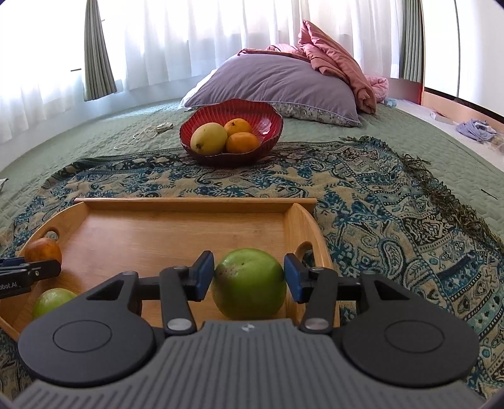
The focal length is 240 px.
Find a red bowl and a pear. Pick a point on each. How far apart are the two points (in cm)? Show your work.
Red bowl: at (266, 122), depth ≈ 49.0 cm
Pear: at (209, 139), depth ≈ 42.9 cm
Gap in the image plane ≈ 12.6 cm
Depth gap = 49.0 - 42.9 = 6.1 cm
Total distance = √(gap in the image plane² + depth gap²) = √(12.6² + 6.1²) = 14.0 cm
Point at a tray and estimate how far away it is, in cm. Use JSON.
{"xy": [105, 238], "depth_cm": 26.7}
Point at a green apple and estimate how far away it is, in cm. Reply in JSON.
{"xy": [249, 287], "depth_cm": 13.1}
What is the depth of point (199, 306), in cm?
18.7
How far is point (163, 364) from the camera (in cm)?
4.1
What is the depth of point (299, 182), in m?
0.373
